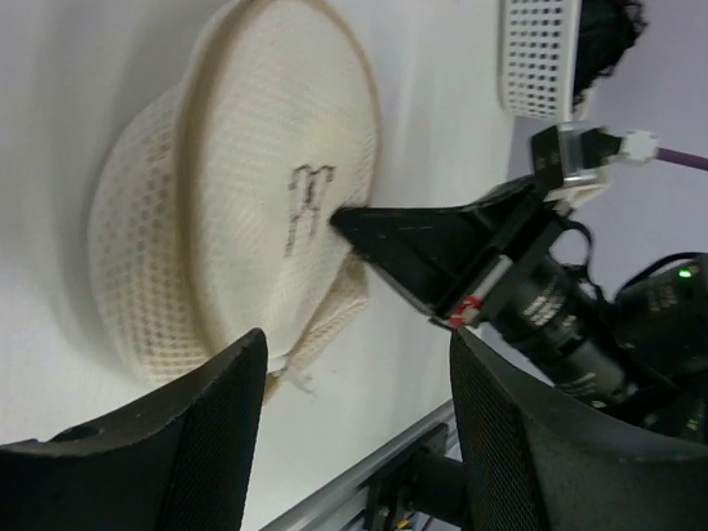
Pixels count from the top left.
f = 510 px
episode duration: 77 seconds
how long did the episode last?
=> the episode lasted 77 seconds.
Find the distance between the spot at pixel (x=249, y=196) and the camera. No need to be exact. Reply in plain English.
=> Depth: 17 centimetres.
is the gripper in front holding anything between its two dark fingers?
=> no, there's nothing gripped between the two dark fingers.
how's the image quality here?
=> a bit soft and grainy
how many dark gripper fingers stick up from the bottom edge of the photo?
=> two
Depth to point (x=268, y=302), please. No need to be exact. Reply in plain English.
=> Around 21 centimetres.
